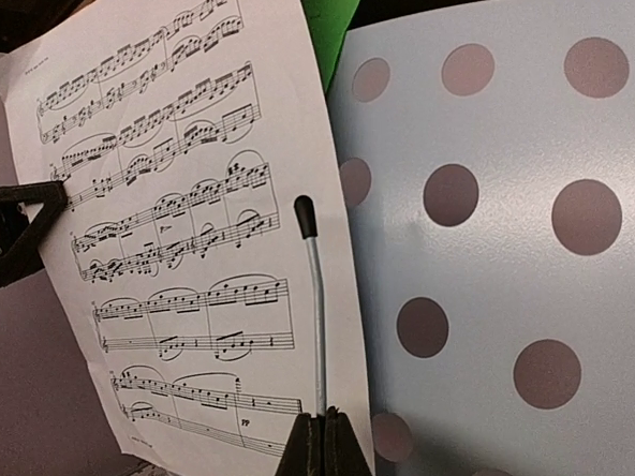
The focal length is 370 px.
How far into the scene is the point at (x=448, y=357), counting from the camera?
101 millimeters.

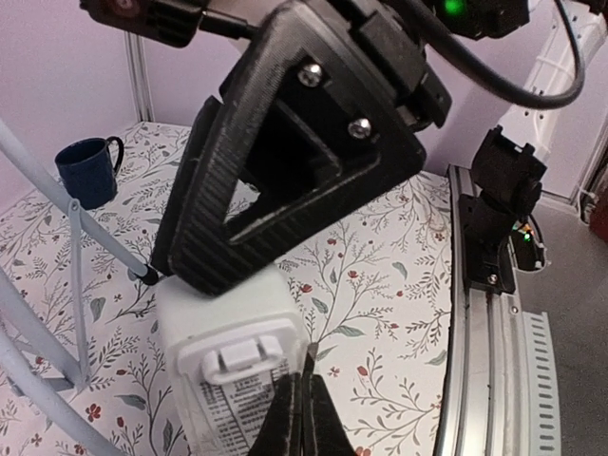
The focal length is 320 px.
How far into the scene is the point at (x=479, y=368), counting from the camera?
259 millimeters.

